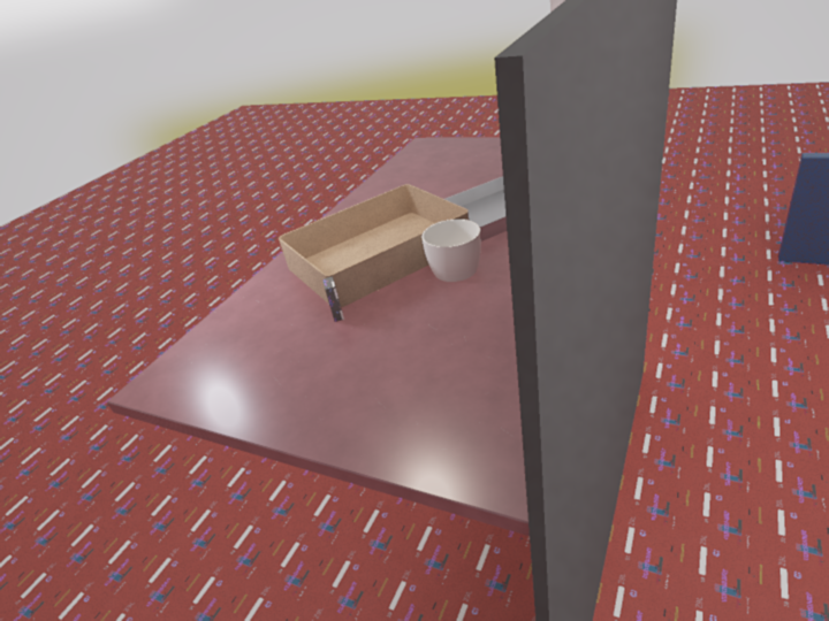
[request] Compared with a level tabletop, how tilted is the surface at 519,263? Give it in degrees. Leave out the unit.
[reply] 90
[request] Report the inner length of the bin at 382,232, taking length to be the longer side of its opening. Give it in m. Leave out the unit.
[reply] 0.356
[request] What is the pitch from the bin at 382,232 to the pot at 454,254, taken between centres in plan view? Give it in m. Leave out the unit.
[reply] 0.206
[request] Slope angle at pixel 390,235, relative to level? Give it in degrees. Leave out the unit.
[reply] 0
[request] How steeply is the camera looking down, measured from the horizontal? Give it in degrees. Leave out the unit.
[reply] 34
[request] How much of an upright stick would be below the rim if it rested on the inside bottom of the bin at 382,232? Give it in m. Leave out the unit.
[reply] 0.078
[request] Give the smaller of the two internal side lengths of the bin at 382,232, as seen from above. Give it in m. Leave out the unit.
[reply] 0.251
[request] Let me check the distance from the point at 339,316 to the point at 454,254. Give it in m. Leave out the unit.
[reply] 0.257
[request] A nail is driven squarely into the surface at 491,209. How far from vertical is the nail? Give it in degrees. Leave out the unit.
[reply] 0
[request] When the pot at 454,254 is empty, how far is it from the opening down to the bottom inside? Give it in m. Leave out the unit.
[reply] 0.085
